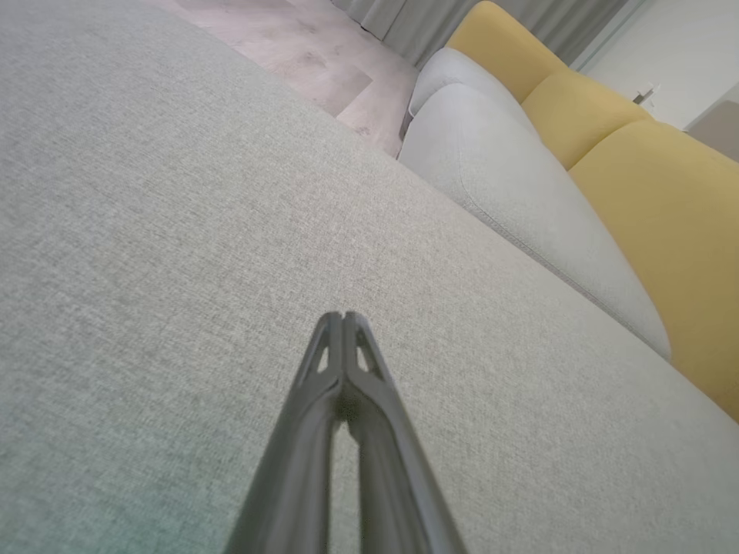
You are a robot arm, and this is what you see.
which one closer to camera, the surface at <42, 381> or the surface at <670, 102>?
the surface at <42, 381>

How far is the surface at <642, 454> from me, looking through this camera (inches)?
about 10.2 inches

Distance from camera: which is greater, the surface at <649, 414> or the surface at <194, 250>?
the surface at <649, 414>

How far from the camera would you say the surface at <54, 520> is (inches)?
about 3.3 inches

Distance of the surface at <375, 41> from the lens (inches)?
about 119.7 inches

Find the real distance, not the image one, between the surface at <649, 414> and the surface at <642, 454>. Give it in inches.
about 2.5 inches

